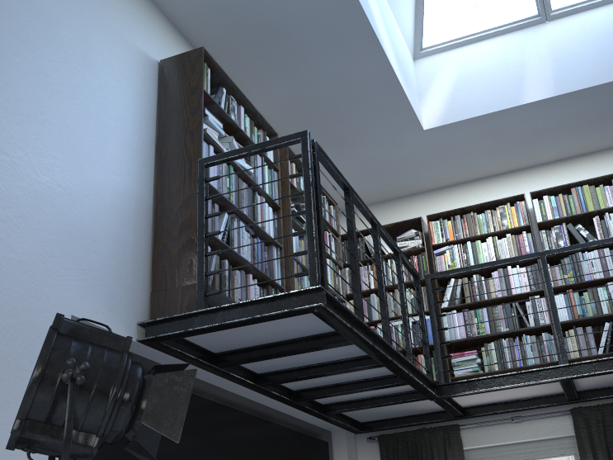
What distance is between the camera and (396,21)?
5.68 meters

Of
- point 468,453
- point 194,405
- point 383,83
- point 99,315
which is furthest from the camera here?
point 468,453

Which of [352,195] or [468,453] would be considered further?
[468,453]

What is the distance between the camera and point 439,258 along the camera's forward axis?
6216mm

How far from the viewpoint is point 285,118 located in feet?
18.3

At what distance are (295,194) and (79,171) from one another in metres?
0.99

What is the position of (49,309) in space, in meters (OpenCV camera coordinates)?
(-1.03, 0.32, 2.99)

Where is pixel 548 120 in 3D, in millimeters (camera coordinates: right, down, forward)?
(1942, -882, 5788)

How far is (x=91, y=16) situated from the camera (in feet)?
12.3

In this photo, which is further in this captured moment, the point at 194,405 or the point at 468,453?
the point at 468,453

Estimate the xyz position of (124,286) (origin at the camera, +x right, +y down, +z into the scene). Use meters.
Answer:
(-0.86, 0.27, 3.51)

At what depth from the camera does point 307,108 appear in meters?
5.48

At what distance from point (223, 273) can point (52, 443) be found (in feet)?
6.51

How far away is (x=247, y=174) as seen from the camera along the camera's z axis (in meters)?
4.41

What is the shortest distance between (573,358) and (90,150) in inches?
152

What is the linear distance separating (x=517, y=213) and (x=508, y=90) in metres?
1.05

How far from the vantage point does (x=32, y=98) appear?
3.18 metres

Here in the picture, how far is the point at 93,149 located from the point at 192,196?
560 millimetres

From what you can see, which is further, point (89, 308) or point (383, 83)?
point (383, 83)

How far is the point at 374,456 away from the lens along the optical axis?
238 inches

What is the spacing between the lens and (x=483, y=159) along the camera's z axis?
248 inches

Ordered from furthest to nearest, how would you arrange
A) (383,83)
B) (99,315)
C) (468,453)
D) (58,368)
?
(468,453) → (383,83) → (99,315) → (58,368)

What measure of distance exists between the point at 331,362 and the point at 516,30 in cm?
323
